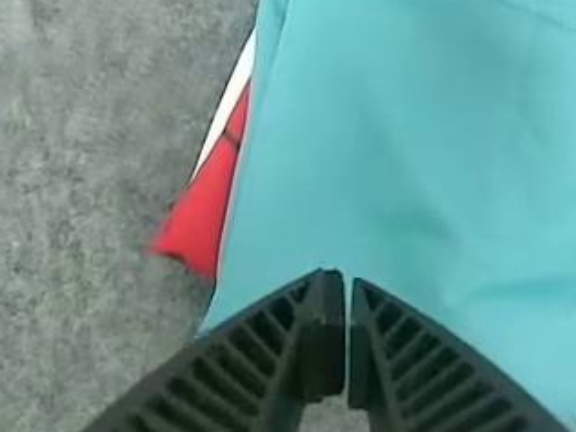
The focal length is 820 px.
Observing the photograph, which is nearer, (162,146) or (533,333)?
(533,333)

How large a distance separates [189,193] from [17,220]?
0.06m

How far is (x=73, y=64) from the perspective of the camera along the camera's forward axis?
308mm

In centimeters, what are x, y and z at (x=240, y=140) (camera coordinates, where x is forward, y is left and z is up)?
(28.5, 1.6, 2.6)

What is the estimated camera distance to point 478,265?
274 mm

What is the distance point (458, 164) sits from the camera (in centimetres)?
27.3

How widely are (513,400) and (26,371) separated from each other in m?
0.23

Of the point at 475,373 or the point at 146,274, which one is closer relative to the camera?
the point at 475,373

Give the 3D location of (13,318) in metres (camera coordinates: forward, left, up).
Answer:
(0.301, 0.093, -0.035)

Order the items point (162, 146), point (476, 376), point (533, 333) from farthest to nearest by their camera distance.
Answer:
point (162, 146)
point (533, 333)
point (476, 376)

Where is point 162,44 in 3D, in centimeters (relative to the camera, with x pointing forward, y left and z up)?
(31.4, 4.7, 6.5)

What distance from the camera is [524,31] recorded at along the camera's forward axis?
0.27 m

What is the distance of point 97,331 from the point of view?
305mm

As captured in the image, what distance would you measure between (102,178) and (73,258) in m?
0.03

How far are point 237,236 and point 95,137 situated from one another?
0.231 ft

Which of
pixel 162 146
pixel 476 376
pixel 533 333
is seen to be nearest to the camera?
pixel 476 376

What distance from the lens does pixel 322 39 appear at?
26.8 centimetres

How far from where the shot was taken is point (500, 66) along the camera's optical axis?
0.881 feet

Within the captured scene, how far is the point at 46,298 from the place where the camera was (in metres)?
0.30

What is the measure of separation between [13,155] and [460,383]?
236mm

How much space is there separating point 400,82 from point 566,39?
59mm

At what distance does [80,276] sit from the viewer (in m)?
0.31
